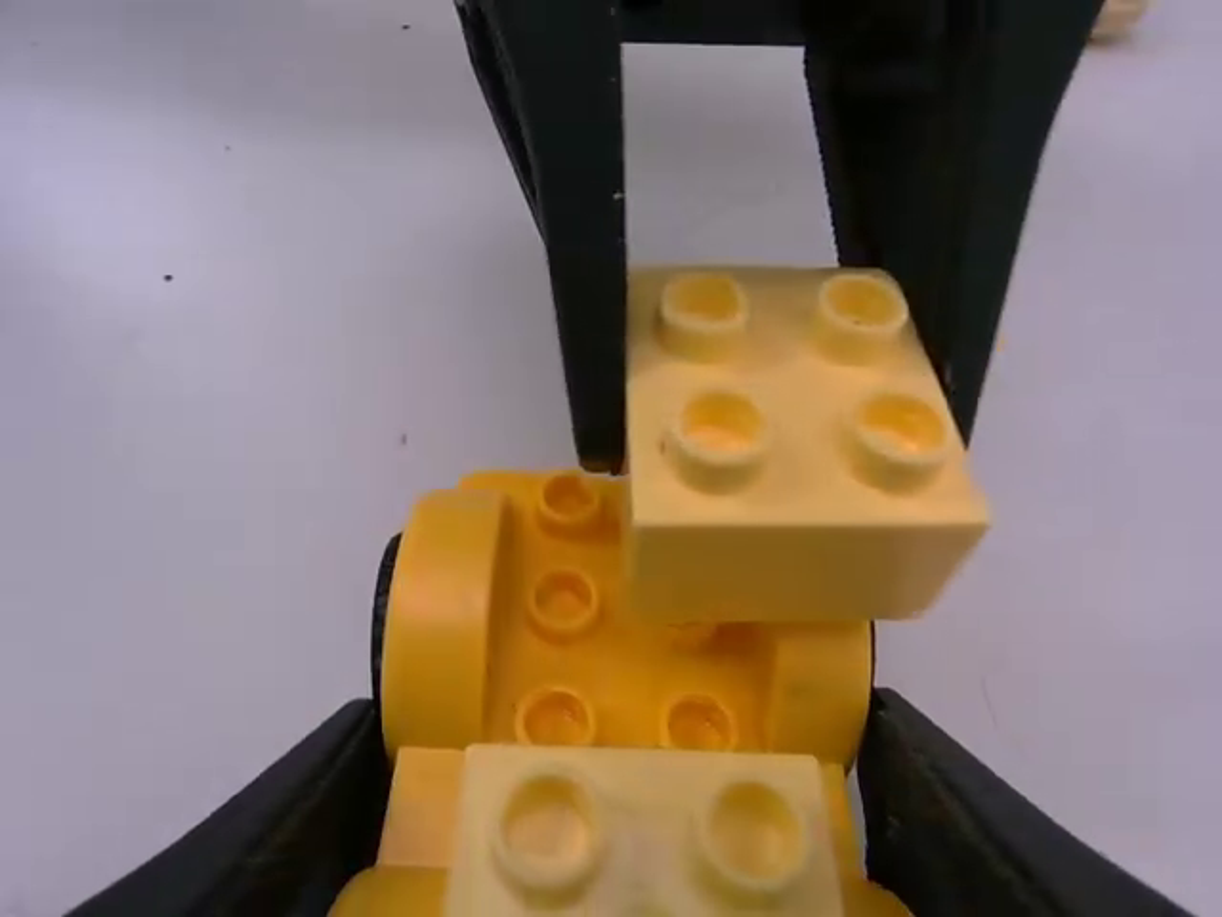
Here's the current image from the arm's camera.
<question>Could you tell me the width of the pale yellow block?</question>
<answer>Around 3.2 cm, I'd say.</answer>
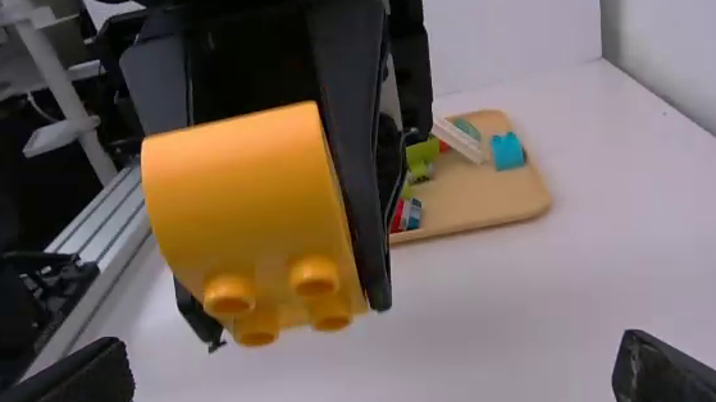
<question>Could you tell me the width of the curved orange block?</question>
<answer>Around 3.4 cm, I'd say.</answer>
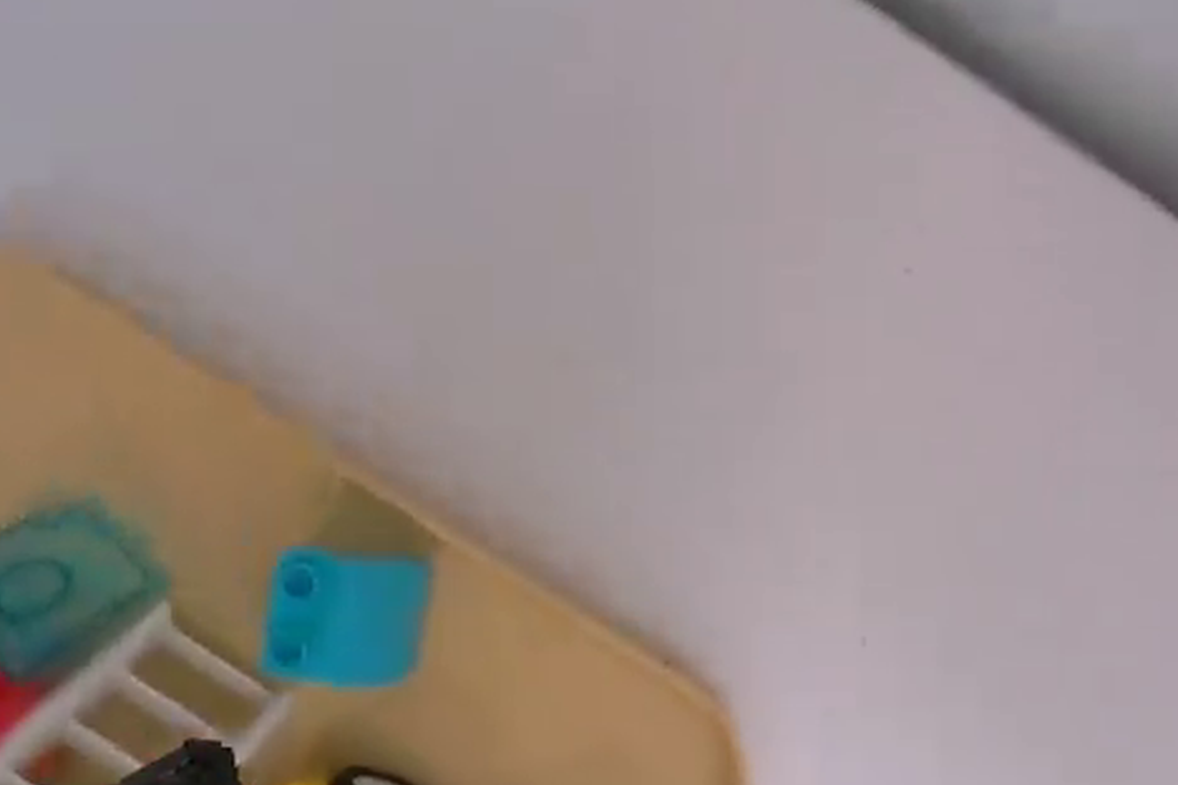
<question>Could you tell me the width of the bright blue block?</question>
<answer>Around 4.0 cm, I'd say.</answer>
